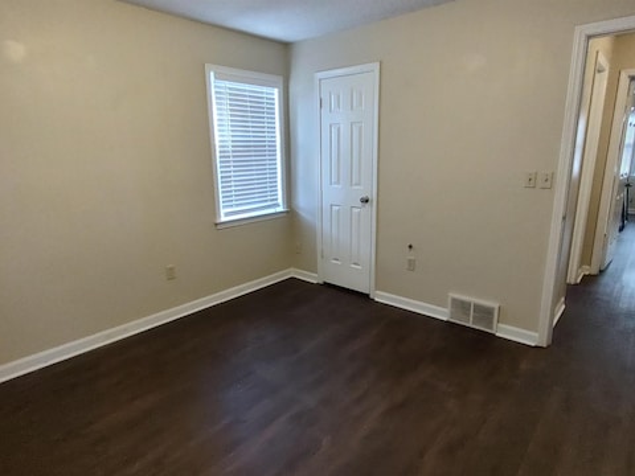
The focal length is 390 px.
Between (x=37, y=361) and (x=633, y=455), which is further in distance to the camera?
(x=37, y=361)

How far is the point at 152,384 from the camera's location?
2379 millimetres

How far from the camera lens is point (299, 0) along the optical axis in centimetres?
264

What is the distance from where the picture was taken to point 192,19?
2996 mm

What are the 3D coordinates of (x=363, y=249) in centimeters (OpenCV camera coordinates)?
(43, 11, 366)

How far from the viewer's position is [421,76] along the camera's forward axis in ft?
9.83

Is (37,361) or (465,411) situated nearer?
(465,411)

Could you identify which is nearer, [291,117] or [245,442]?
[245,442]

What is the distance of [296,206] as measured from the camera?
4148mm

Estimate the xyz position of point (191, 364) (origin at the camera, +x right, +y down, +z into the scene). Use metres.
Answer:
(-0.84, 0.84, 2.59)

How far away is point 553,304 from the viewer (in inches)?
107

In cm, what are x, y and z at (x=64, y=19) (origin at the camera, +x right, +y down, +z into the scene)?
(-155, -134, 238)

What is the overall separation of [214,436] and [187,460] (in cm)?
18

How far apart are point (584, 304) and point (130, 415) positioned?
364cm

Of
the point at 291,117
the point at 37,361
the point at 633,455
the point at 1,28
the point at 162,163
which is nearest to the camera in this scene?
the point at 633,455

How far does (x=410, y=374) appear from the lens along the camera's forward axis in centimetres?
244

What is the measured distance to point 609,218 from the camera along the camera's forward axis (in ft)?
13.5

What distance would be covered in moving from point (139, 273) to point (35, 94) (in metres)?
1.36

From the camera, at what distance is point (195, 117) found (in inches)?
125

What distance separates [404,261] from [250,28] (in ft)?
7.79

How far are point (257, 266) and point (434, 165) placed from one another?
197cm

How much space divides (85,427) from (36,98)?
6.30 feet

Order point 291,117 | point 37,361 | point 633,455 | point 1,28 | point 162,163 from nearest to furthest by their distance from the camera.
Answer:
point 633,455
point 1,28
point 37,361
point 162,163
point 291,117
